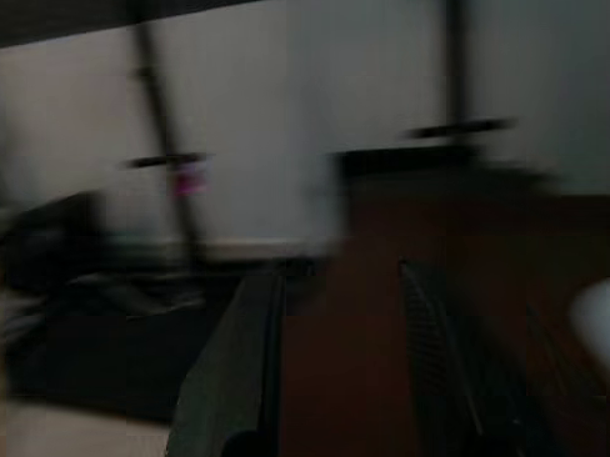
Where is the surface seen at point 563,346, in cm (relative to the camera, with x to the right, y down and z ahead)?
(18.7, 8.5, 37.3)

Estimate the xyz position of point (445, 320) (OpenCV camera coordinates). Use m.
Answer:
(0.023, 0.015, 0.083)

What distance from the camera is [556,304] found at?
0.42m

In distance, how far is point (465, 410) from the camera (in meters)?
0.07

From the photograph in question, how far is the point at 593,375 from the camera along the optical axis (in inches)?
13.59

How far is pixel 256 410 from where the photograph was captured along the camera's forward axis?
67mm

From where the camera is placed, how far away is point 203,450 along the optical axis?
0.06 metres

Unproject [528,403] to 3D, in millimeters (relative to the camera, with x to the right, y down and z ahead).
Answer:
(30, 24, 70)

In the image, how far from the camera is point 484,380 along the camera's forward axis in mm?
73

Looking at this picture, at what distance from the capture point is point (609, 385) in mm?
336

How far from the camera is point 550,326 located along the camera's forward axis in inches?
15.60

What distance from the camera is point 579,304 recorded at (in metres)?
0.42
